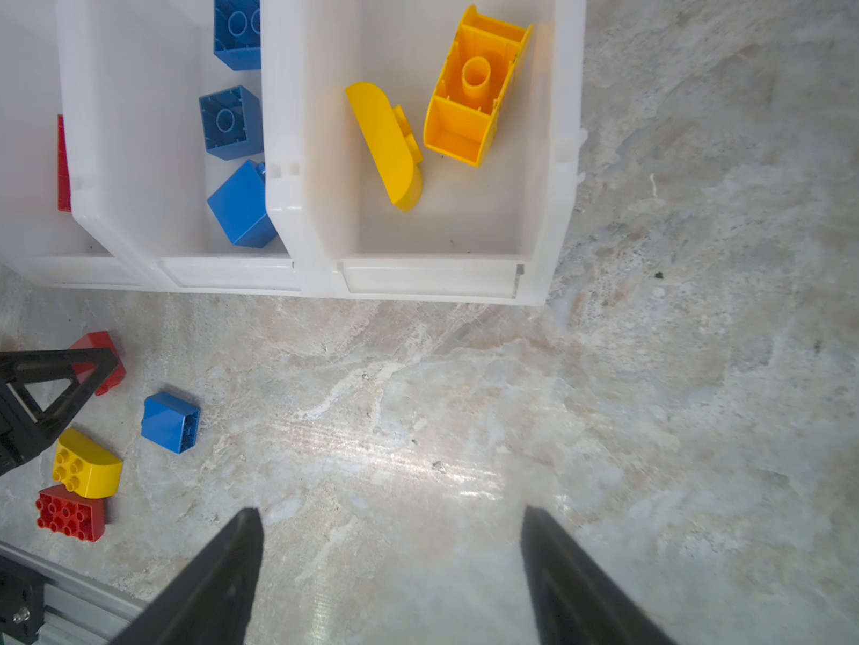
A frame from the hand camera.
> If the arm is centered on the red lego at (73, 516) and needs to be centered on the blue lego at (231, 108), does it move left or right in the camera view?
right
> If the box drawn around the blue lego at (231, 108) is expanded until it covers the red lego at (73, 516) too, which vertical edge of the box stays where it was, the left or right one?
right
